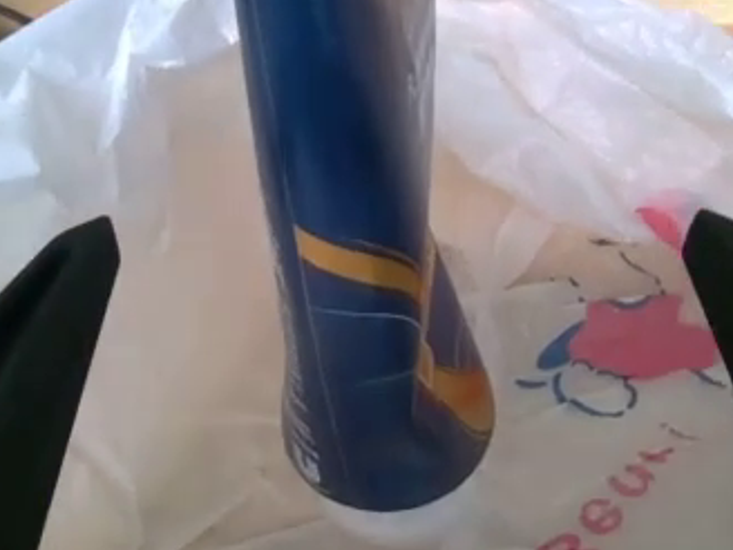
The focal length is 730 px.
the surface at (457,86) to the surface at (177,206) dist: 4 inches
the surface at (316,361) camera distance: 6 inches
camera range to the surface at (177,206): 8 inches
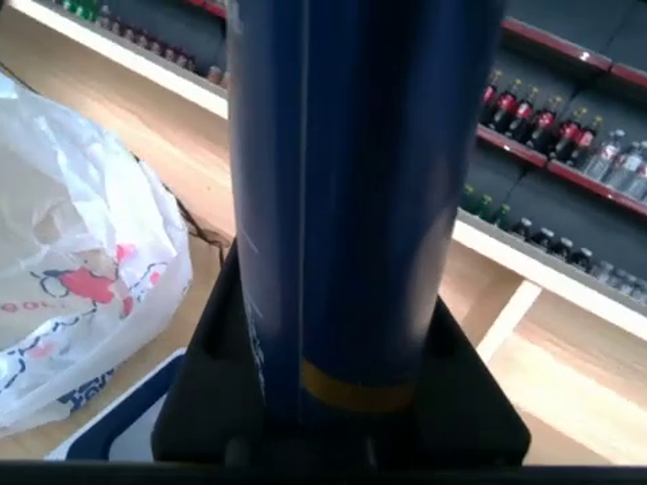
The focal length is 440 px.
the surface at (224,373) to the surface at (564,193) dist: 82 inches
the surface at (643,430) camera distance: 21 inches
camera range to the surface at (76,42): 25 inches
